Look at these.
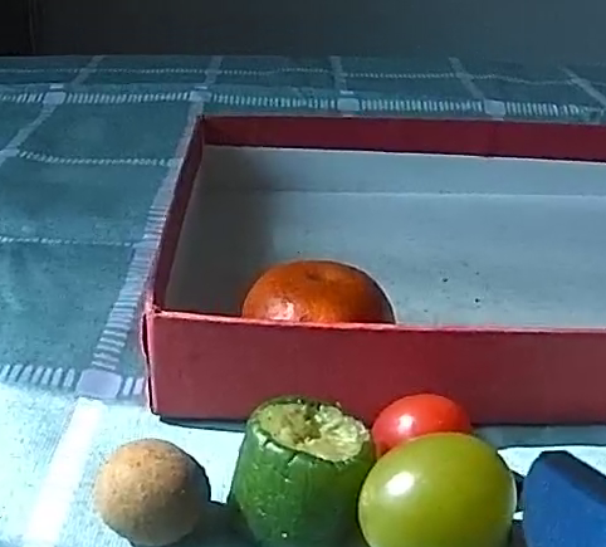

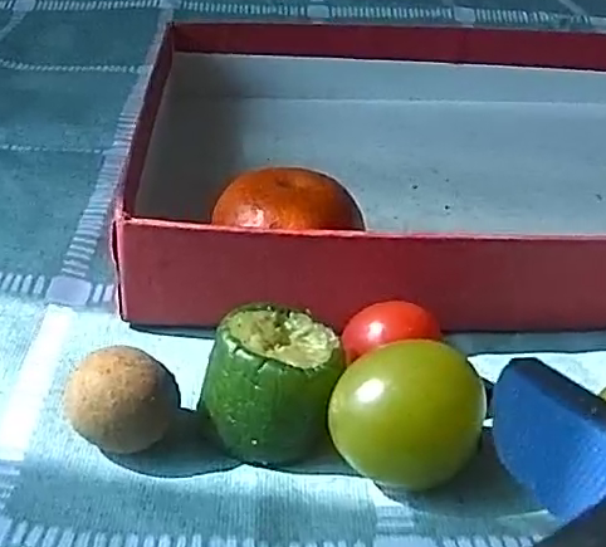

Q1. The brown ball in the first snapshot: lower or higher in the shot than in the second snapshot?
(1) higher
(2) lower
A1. 2

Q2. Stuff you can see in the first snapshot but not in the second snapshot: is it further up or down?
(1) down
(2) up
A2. 2

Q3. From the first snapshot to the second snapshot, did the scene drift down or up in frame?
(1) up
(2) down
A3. 1

